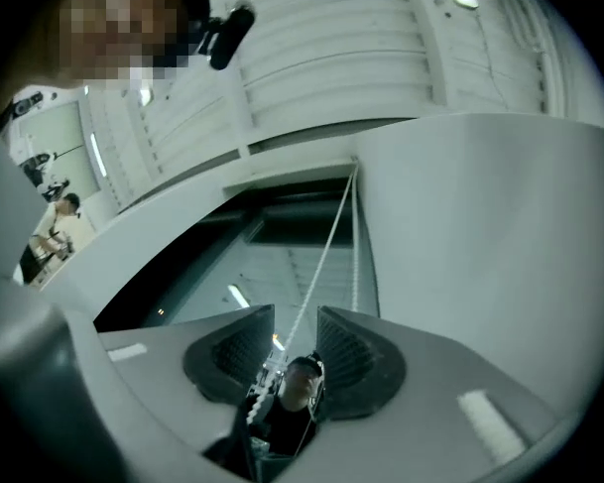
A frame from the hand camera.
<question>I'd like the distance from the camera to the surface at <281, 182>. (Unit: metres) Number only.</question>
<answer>1.057</answer>
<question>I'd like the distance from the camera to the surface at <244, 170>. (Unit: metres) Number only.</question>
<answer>0.969</answer>
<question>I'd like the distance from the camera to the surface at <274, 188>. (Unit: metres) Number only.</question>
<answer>1.096</answer>
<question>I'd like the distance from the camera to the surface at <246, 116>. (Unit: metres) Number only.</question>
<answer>0.983</answer>
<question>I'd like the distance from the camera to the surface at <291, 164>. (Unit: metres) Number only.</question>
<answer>0.973</answer>
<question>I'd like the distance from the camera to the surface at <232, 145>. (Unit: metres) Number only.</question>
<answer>1.057</answer>
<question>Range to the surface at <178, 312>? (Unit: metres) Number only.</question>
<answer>0.507</answer>
